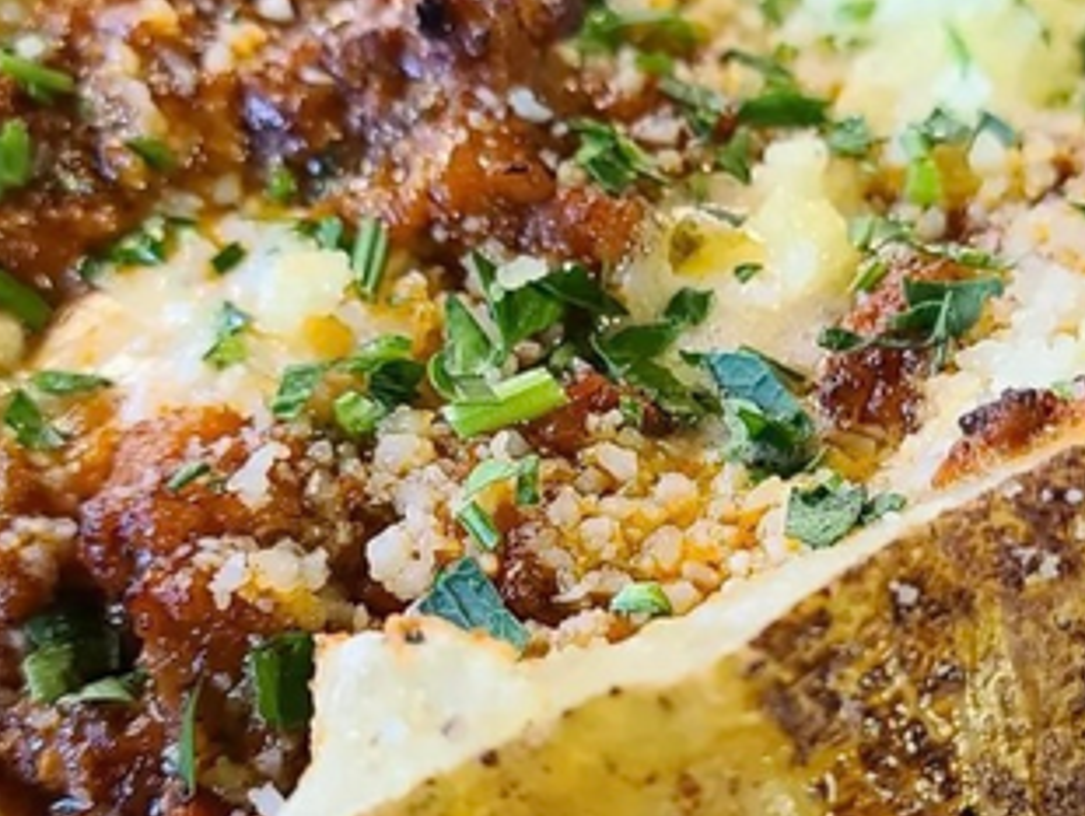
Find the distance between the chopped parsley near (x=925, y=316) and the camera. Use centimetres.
It's roughly 19.6 centimetres from the lens.
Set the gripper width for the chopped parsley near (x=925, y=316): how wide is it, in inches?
The chopped parsley near (x=925, y=316): about 0.2 inches.
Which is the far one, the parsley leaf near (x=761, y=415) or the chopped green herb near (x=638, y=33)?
The chopped green herb is deeper.
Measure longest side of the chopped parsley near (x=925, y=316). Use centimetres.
close to 1.0 centimetres
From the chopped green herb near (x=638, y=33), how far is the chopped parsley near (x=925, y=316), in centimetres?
3.5 centimetres or so.
